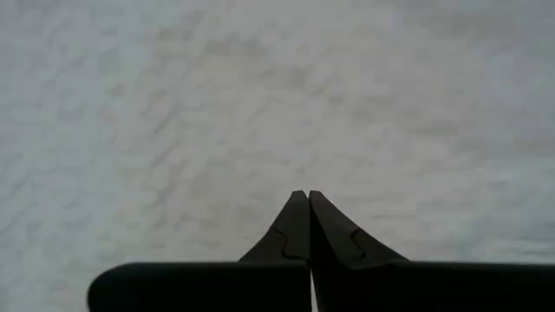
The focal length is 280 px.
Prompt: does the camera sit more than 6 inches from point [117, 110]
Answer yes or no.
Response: Yes

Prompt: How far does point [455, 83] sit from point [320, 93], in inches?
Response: 3.8 inches

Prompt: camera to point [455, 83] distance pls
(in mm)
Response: 196 millimetres

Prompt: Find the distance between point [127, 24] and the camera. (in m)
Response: 0.202 metres

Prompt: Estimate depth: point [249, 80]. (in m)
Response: 0.199 metres

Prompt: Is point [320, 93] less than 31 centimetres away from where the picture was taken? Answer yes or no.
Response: Yes

